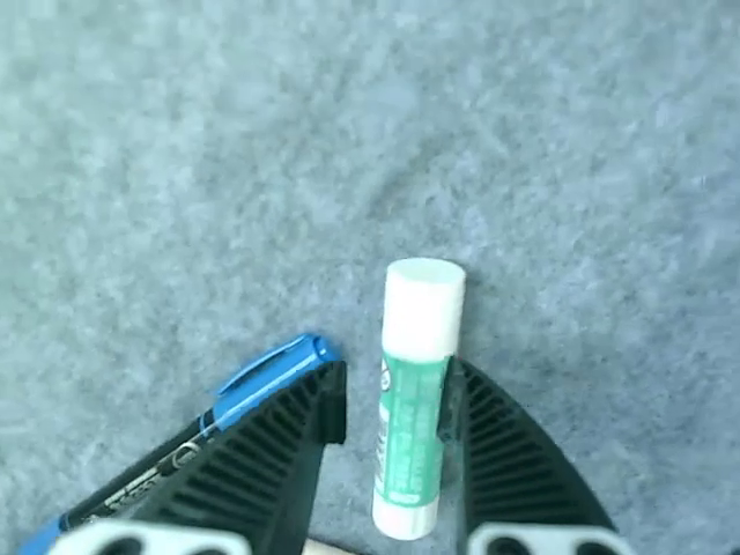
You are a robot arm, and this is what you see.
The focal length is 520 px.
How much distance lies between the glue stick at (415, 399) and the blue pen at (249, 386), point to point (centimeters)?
4.9
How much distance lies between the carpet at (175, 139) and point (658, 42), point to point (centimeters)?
12.0
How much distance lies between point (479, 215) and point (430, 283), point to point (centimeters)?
2.5
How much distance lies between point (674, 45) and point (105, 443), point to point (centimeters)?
19.7
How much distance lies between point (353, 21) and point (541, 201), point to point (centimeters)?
6.4
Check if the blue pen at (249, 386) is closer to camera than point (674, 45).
no
